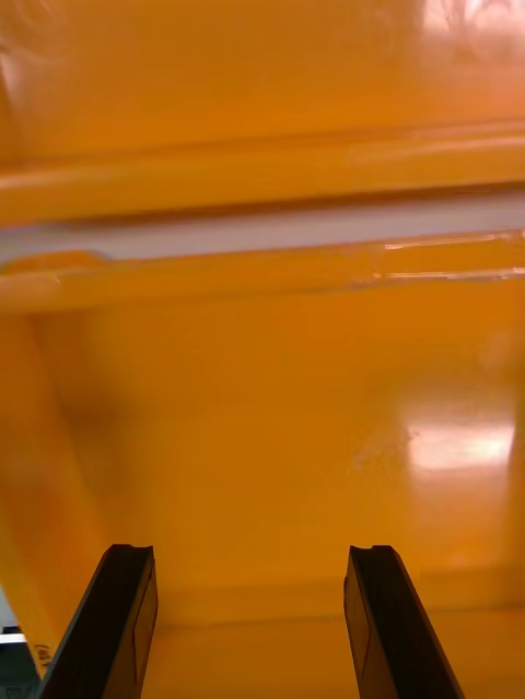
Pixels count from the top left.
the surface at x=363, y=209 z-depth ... 20.3 cm
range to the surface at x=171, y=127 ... 18.6 cm
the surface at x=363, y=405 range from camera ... 24.5 cm
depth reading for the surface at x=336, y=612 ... 31.5 cm
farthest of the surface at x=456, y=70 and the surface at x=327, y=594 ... The surface at x=327, y=594
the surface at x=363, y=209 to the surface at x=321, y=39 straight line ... 7.1 cm
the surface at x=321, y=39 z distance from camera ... 17.4 cm
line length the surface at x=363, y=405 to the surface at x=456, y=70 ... 16.5 cm
